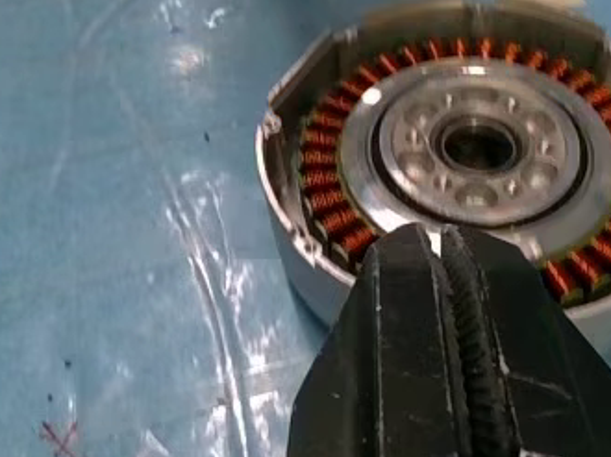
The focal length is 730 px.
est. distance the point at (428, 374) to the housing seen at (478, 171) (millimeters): 93
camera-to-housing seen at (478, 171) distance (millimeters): 154
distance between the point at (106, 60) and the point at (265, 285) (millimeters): 96
